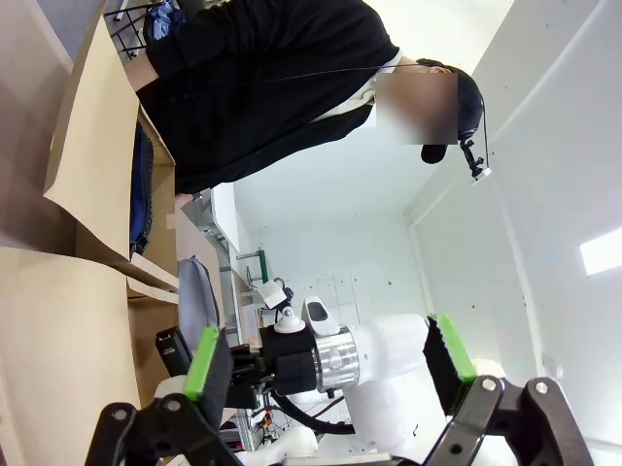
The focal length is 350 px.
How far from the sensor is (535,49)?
190.4 centimetres

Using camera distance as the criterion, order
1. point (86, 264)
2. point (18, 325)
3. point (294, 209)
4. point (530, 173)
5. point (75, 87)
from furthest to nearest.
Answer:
point (294, 209), point (530, 173), point (86, 264), point (75, 87), point (18, 325)

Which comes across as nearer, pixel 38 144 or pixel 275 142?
pixel 38 144

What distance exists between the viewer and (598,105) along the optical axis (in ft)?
4.880

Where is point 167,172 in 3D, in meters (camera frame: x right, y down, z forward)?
(-0.263, -0.121, 0.605)

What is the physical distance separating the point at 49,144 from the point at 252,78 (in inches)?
16.71

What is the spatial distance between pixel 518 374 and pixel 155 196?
2842mm

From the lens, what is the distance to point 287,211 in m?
3.820

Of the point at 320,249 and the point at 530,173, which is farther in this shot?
the point at 320,249

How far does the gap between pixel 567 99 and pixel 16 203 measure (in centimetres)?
261.7

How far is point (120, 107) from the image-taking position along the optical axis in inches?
14.58

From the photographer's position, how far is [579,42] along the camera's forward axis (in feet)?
4.881

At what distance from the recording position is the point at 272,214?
12.535ft

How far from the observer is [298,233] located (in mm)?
4074

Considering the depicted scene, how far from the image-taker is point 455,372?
0.360 feet

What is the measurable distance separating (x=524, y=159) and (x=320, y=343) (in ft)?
8.323

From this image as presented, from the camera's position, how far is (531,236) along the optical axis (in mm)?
2256

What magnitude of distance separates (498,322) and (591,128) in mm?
1759

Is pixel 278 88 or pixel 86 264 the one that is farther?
pixel 278 88

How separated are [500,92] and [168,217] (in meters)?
2.820

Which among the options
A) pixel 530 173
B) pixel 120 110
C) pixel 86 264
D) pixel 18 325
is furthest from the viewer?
pixel 530 173

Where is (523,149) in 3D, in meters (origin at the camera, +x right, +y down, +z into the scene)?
(1.602, -0.674, 2.267)

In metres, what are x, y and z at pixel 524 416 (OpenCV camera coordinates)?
(0.067, 0.056, 0.087)
